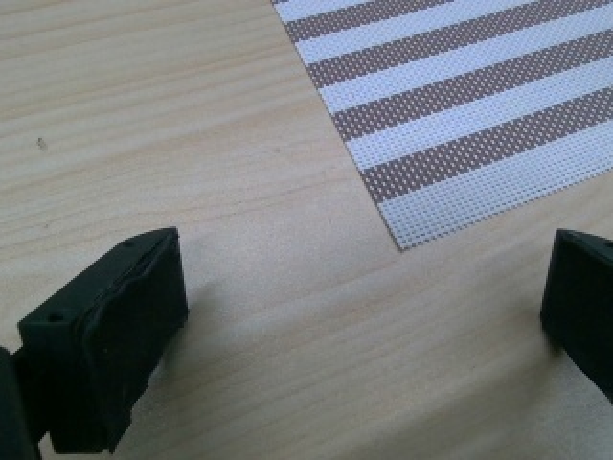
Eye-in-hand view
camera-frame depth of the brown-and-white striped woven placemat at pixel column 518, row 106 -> Roughly 12.6 centimeters.
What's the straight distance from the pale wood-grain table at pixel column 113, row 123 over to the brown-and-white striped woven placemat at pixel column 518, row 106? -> Roughly 12.6 centimeters.
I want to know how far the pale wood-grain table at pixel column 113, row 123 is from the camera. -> Roughly 13.1 centimeters.
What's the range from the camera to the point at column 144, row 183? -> Roughly 12.0 centimeters.
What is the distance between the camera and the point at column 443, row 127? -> Roughly 12.4 centimeters.
